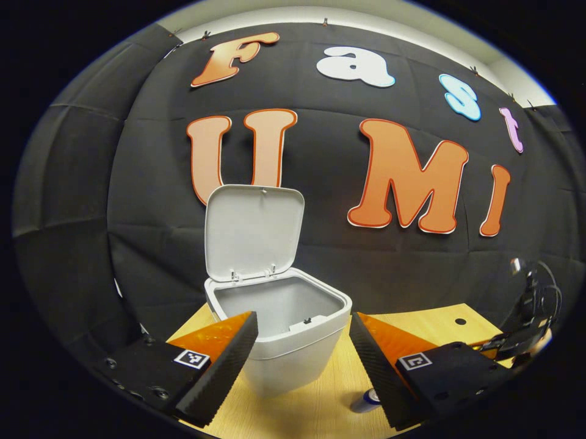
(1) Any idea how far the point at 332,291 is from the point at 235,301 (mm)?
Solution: Approximately 200 mm.
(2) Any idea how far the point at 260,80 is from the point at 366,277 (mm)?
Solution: Approximately 725 mm.
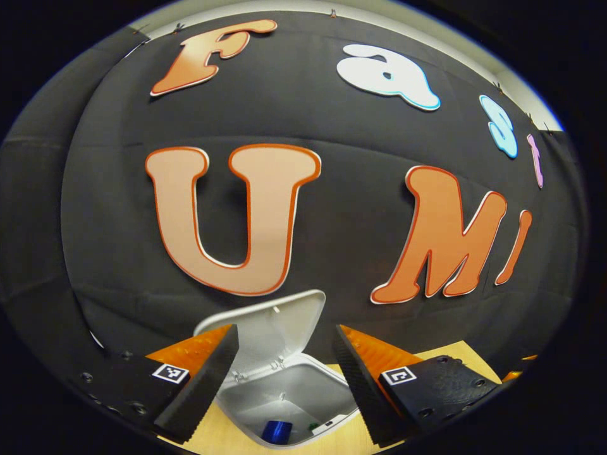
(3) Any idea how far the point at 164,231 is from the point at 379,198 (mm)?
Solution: Approximately 381 mm.
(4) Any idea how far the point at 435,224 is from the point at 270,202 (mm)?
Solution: Approximately 292 mm.
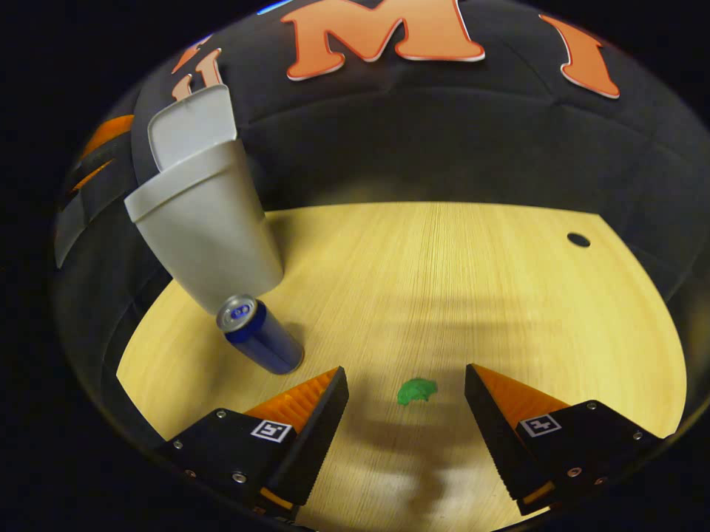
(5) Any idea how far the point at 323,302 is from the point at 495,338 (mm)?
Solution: Approximately 214 mm.
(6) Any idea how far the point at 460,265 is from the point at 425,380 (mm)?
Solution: Approximately 182 mm.
